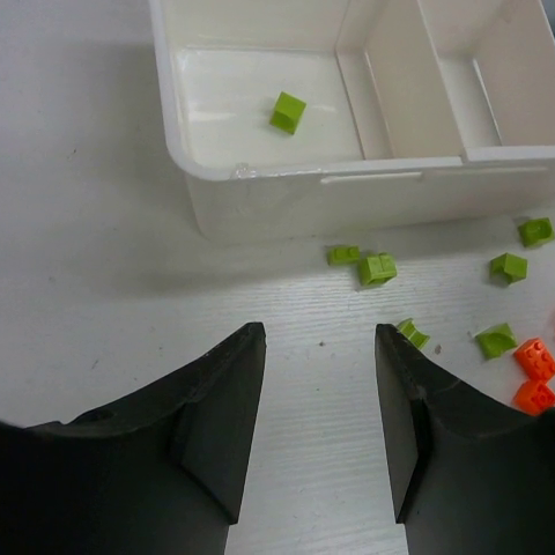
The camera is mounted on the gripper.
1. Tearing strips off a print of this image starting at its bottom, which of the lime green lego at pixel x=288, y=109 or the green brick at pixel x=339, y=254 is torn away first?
the green brick
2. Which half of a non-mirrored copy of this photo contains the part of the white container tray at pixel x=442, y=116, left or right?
right
